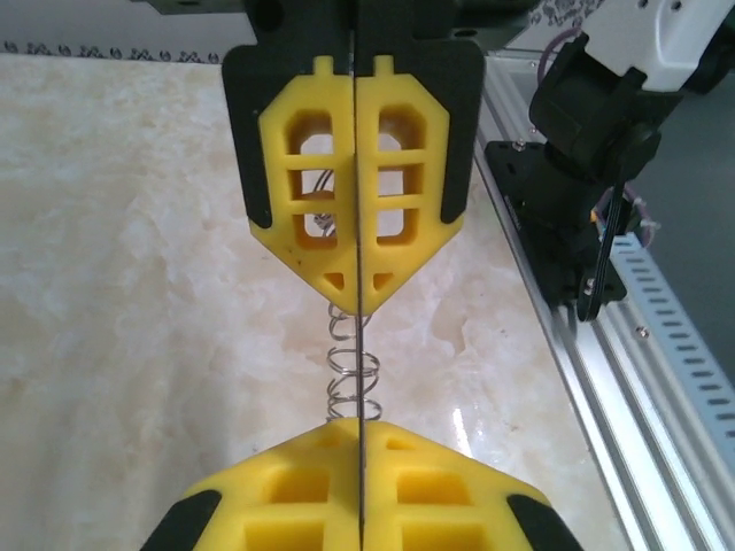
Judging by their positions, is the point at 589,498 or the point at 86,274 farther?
the point at 86,274

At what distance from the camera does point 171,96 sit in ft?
1.532

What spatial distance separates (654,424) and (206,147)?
43.1cm

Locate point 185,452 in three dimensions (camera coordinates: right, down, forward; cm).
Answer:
(-10.2, 10.2, 26.4)

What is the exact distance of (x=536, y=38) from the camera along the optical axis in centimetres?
60.5

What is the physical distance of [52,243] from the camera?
34.1cm

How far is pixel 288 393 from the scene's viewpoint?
0.293m

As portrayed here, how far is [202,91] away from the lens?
0.479 metres

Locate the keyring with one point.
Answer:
(353, 367)

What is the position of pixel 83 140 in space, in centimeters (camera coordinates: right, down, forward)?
(-25.5, -12.8, 41.3)

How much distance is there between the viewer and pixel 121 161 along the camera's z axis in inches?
15.83

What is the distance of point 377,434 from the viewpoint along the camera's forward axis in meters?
0.084

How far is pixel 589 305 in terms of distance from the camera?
348 mm

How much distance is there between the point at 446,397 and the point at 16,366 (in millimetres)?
276

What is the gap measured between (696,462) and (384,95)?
338 mm

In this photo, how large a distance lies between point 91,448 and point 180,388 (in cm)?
5.7

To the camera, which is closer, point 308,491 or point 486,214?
point 308,491

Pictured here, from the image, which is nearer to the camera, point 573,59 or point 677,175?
point 573,59
